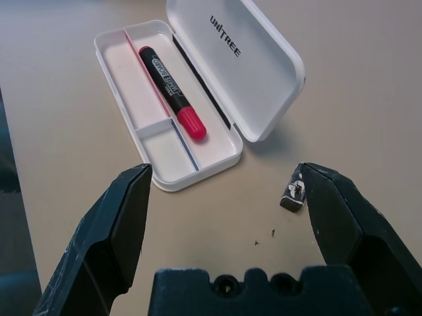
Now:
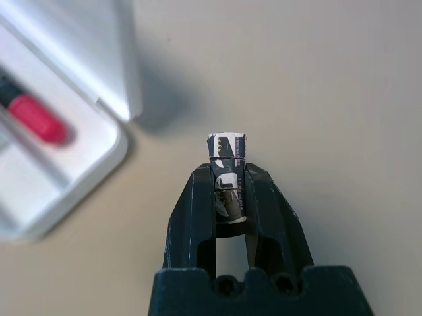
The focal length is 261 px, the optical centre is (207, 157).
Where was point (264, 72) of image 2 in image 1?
[341, 141]
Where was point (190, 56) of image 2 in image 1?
[293, 115]
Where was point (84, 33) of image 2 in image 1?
[249, 86]
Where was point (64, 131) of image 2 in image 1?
[204, 135]
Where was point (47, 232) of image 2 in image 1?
[177, 192]
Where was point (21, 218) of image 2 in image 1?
[165, 178]
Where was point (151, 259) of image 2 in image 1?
[237, 233]
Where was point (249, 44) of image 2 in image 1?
[335, 120]
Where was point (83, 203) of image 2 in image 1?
[203, 182]
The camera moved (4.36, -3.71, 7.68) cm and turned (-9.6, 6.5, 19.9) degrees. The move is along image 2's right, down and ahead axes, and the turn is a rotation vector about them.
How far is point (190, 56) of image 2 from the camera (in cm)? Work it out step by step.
Same point in image 1: (293, 115)
Lens distortion: small
Corrected for the turn = (293, 115) rotated by (9.6, -6.5, -19.9) degrees = (238, 48)
Disparity in x = 238 - 190 = 48 px
Pixels from centre = 238 - 207 = 31 px
Depth = (focal length * move right - pixels from centre * move ahead) / disparity = (261 * 4.36 - 31 * 7.68) / 48 = (1137.96 - 238.08) / 48 = 899.88 / 48 = 18.7 cm
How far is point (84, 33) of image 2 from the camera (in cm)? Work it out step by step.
Same point in image 1: (249, 86)
Lens distortion: small
Corrected for the turn = (249, 86) rotated by (9.6, -6.5, -19.9) degrees = (185, 32)
Disparity in x = 185 - 84 = 101 px
Pixels from centre = 185 - 207 = -22 px
Depth = (focal length * move right - pixels from centre * move ahead) / disparity = (261 * 4.36 - (-22) * 7.68) / 101 = (1137.96 - (-168.96)) / 101 = 1306.92 / 101 = 12.9 cm
